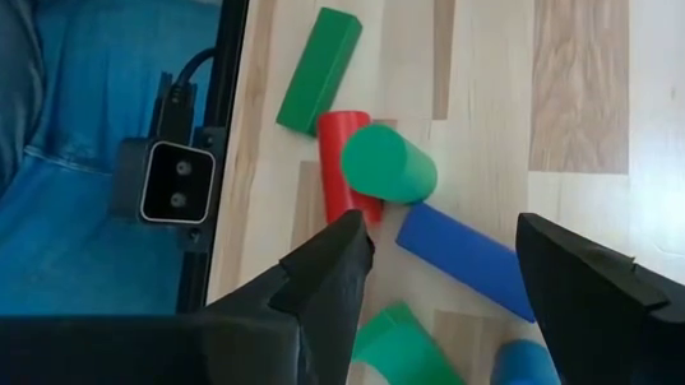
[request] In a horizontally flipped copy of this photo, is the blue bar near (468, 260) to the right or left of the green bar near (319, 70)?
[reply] left
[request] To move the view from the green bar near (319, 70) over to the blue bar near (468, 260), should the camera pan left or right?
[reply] right
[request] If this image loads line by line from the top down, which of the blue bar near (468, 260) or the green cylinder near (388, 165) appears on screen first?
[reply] the green cylinder
